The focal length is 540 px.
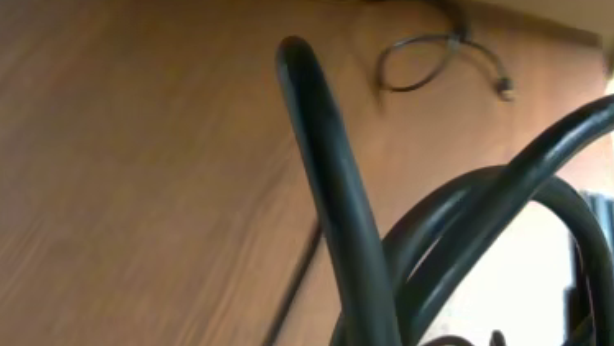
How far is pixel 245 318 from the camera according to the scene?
0.46 metres

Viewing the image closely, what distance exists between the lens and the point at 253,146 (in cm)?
58.6

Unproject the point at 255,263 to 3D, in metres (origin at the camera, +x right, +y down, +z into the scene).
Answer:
(-0.046, 0.083, 0.497)

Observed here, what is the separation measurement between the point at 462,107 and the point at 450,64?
8.1 cm

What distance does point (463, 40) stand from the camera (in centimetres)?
73.8

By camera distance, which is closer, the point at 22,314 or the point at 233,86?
the point at 22,314

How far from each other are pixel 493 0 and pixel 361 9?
0.687 feet

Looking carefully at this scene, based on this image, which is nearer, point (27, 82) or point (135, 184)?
point (135, 184)

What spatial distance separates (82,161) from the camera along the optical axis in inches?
21.92

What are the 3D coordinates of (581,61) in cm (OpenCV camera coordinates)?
(39.8, -16.2, 73.6)

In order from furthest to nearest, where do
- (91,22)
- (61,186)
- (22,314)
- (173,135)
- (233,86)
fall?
(91,22) → (233,86) → (173,135) → (61,186) → (22,314)

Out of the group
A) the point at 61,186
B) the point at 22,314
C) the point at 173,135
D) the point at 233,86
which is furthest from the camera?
the point at 233,86

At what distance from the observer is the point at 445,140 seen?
0.61 metres

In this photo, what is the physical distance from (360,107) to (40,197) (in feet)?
1.13

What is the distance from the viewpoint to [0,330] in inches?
17.52

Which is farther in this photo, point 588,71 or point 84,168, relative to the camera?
point 588,71

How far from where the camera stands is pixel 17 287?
0.47 m

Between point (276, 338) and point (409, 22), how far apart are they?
1.622 feet

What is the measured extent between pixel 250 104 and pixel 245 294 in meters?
0.24

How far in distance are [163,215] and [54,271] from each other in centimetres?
10.1

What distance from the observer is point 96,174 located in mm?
548

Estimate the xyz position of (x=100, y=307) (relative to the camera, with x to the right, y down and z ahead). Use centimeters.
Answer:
(-17.1, 11.3, 46.2)

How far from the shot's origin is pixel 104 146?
571 millimetres
